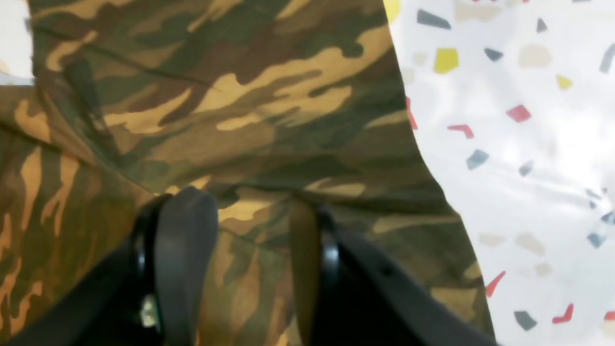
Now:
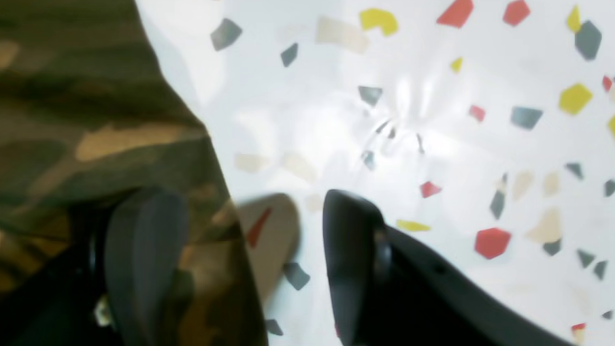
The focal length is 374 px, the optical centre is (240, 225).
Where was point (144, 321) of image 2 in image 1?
on the gripper
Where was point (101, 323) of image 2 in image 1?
on the gripper
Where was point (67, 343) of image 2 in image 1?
on the gripper
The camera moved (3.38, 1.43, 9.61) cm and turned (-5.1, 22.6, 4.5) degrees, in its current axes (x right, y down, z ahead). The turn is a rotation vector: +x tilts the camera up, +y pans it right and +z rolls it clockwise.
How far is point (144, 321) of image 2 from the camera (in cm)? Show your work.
In image 1: it moves with the camera, so can't triangulate
Depth ≈ 8.4 cm
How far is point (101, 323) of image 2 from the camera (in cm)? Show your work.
In image 1: it moves with the camera, so can't triangulate
Depth ≈ 8.1 cm
